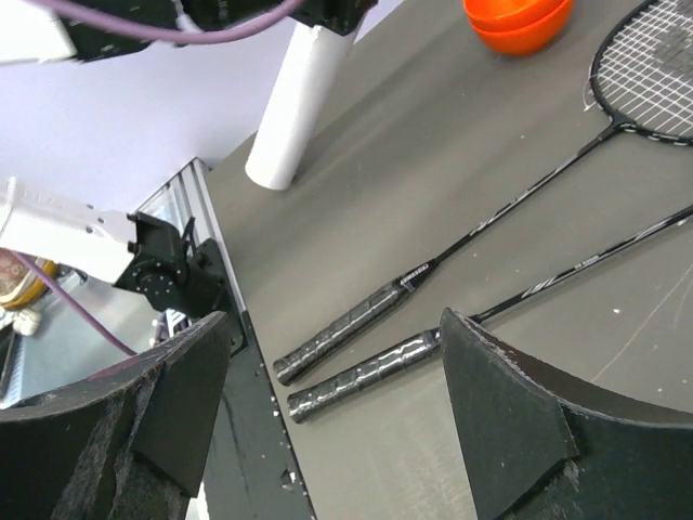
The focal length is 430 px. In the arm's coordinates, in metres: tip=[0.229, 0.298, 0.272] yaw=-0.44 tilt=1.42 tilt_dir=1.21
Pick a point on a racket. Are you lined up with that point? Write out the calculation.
Racket: pixel (641, 70)
Where the gripper would land if lowered straight down: (487, 429)
Offset right in the image ≈ 0.202 m
Offset up in the image ≈ 0.304 m
Image right, in the arm's axes = (cos(yaw), sin(yaw)) = (cos(-0.44), sin(-0.44)) = (0.905, -0.426)
Image up, in the arm's axes = (-sin(yaw), cos(yaw)) = (0.426, 0.905)
Move = offset right × image right + offset up × image up = 0.202 × (0.905, -0.426) + 0.304 × (0.426, 0.905) = (0.312, 0.189) m
Target = tip + move = (0.229, 0.298) + (0.312, 0.189) = (0.541, 0.487) m
Length of the move = √(0.312² + 0.189²) = 0.365 m
Lined up (within 0.02 m)? 0.365 ≥ 0.02, so no
